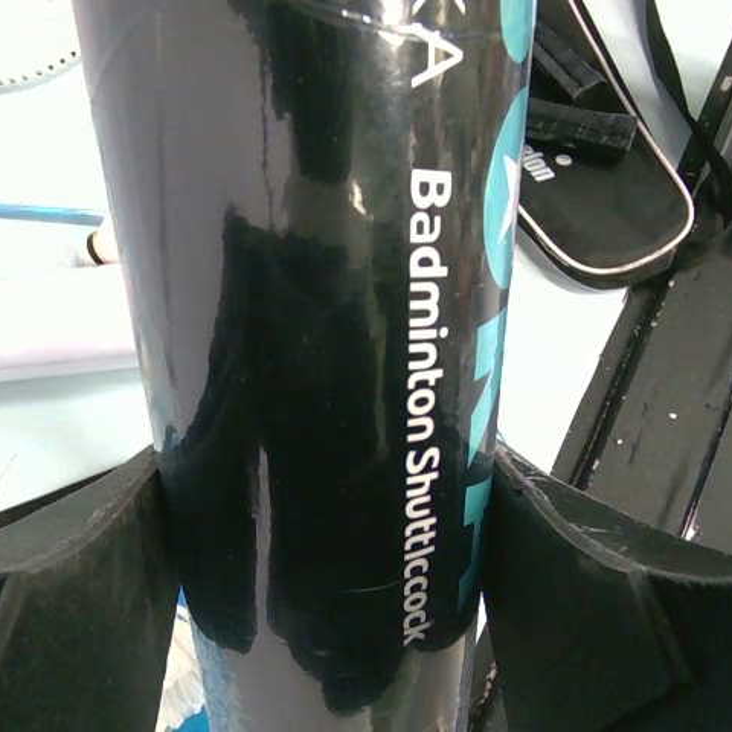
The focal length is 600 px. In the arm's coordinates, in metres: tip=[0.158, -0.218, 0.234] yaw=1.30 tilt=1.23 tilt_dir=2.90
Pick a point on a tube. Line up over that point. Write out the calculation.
Tube: pixel (311, 166)
Going straight down, the gripper lands at: (334, 441)
Offset right in the picture ~ 0.005 m (as if seen from straight overhead; perspective puts the point's pixel left of the landing spot)
Offset up in the picture ~ 0.014 m
Picture right, in the arm's axes = (cos(yaw), sin(yaw)) = (cos(1.30), sin(1.30)) = (0.267, 0.964)
Picture up, in the arm's axes = (-sin(yaw), cos(yaw)) = (-0.964, 0.267)
Move = offset right * picture right + offset up * picture up = 0.005 * (0.267, 0.964) + 0.014 * (-0.964, 0.267) = (-0.012, 0.009) m
Target = tip + move = (0.158, -0.218) + (-0.012, 0.009) = (0.146, -0.209) m
Distance to move = sqrt((-0.012)**2 + 0.009**2) = 0.015 m
Already lined up (within 0.02 m)? 0.015 < 0.02, so yes
